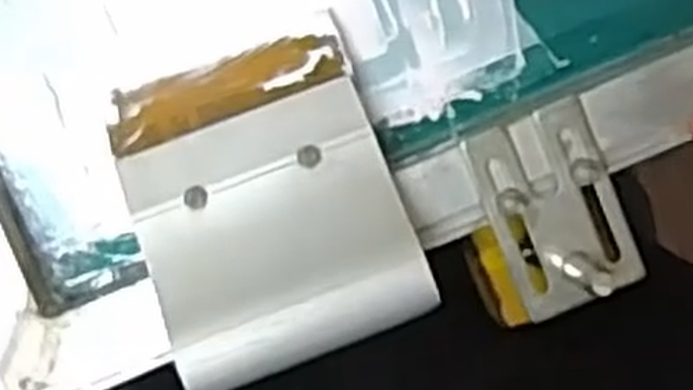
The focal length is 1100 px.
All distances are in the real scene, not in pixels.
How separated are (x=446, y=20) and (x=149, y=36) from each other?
0.12 m

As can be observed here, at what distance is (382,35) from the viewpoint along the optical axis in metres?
0.46

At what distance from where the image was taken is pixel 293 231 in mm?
422

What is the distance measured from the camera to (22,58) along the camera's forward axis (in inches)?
17.53

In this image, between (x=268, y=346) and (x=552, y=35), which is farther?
(x=552, y=35)

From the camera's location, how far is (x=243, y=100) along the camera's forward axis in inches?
17.29

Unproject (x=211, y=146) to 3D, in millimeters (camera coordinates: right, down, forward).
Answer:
(-53, -19, 433)

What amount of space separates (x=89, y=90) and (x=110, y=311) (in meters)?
0.09

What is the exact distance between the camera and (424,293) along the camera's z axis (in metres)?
0.41

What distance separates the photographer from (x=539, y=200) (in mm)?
448

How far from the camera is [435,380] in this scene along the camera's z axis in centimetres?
45.3

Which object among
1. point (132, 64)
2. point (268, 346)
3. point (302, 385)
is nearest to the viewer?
point (268, 346)

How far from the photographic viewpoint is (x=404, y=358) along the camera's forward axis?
0.46 meters

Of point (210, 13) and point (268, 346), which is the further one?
point (210, 13)

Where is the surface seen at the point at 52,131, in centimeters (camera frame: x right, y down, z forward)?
(-12.2, -2.6, 45.0)

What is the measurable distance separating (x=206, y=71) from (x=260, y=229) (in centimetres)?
7.0

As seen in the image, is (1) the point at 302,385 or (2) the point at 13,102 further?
(1) the point at 302,385

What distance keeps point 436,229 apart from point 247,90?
9.4 centimetres

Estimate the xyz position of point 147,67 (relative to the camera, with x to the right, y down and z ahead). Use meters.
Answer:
(-0.081, -0.052, 0.447)

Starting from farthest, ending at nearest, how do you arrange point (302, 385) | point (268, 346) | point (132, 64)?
1. point (302, 385)
2. point (132, 64)
3. point (268, 346)

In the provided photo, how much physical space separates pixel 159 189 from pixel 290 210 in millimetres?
52

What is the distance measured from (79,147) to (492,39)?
178 millimetres

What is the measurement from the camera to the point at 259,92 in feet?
1.44
